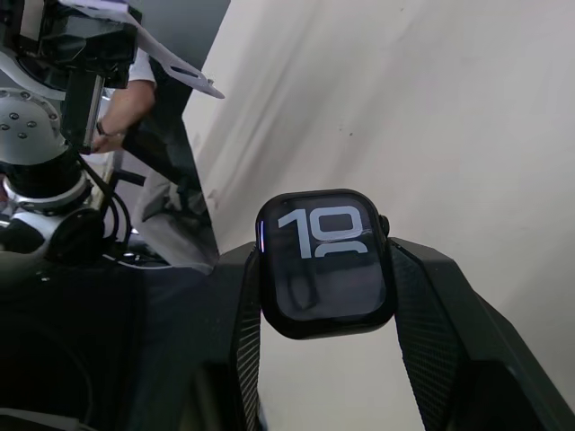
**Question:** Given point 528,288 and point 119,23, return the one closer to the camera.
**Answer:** Point 528,288.

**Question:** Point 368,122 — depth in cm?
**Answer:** 22.3 cm.

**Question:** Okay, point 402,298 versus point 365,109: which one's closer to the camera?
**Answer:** Point 402,298.

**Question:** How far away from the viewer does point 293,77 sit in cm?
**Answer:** 33.6 cm.

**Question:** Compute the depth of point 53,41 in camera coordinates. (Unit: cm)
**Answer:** 19.3 cm.

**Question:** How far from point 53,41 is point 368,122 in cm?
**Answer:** 18.8 cm.

